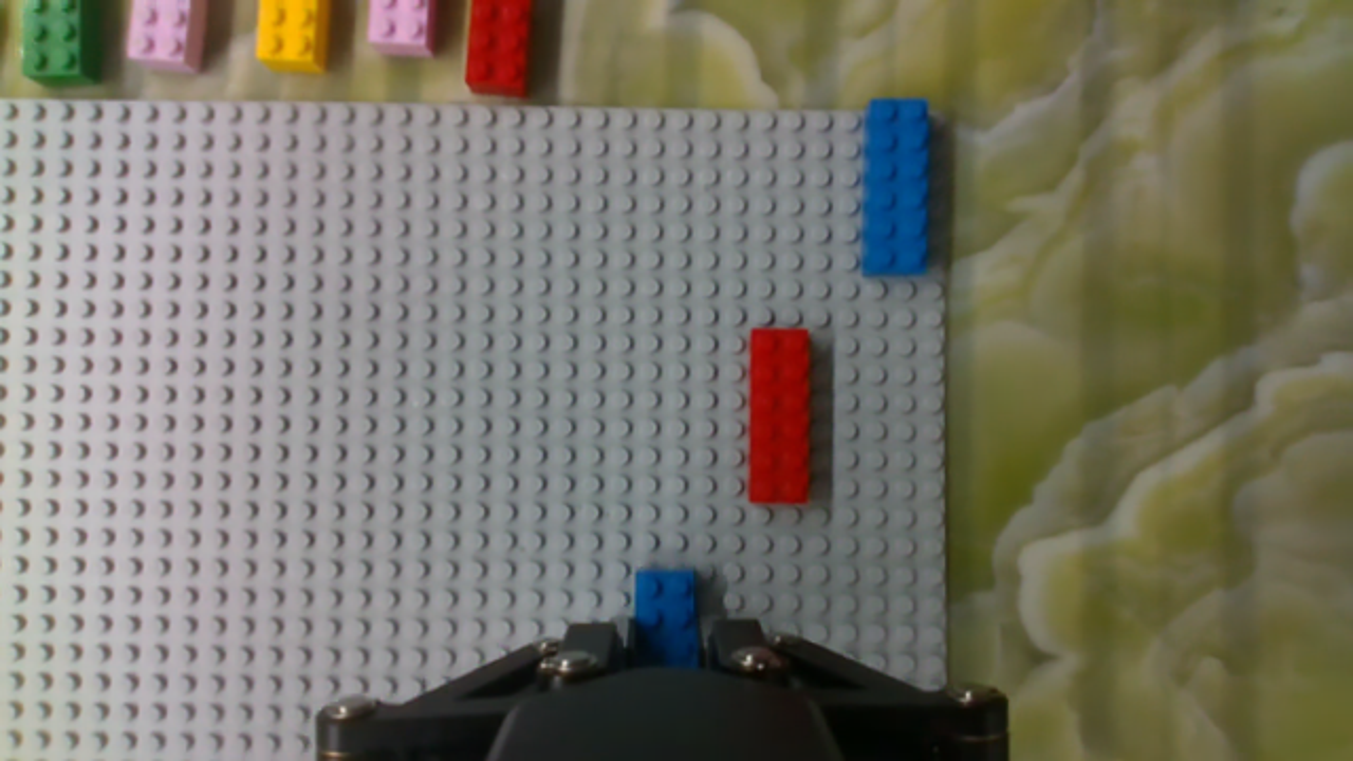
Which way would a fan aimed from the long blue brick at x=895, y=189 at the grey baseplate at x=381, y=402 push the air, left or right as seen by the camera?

left

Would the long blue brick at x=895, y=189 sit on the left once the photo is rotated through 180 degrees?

yes

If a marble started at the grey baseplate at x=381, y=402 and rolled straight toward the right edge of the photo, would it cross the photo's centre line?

yes

